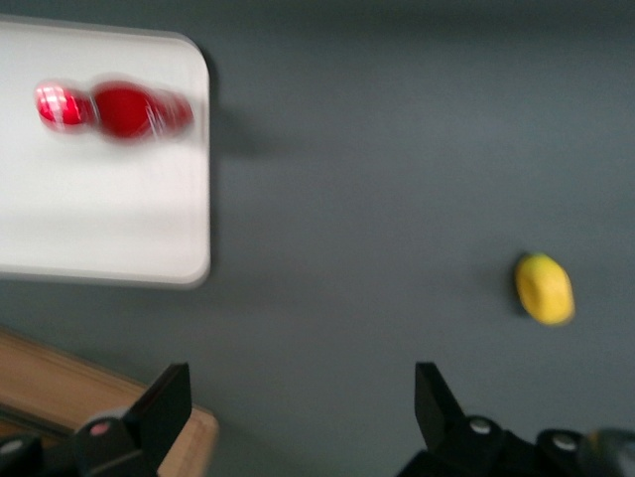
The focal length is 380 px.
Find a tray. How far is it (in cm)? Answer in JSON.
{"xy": [100, 219], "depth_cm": 43.9}
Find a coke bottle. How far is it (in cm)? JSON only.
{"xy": [115, 108], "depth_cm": 28.9}
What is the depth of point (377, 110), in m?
0.419
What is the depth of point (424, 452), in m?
0.077
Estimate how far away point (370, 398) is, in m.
0.523
